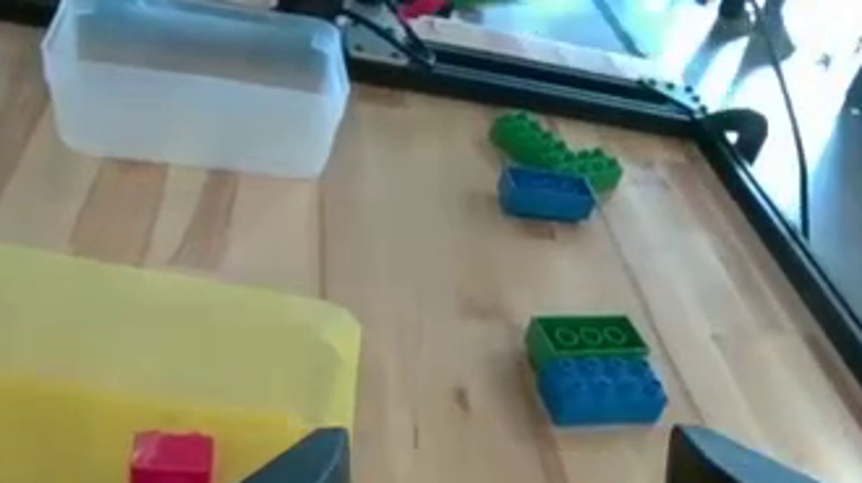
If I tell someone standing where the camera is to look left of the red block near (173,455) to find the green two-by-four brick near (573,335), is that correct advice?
no
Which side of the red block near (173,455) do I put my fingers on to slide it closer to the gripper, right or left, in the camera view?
left
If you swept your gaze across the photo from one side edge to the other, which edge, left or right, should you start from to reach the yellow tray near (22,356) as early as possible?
left
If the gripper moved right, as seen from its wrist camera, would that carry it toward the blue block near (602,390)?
yes
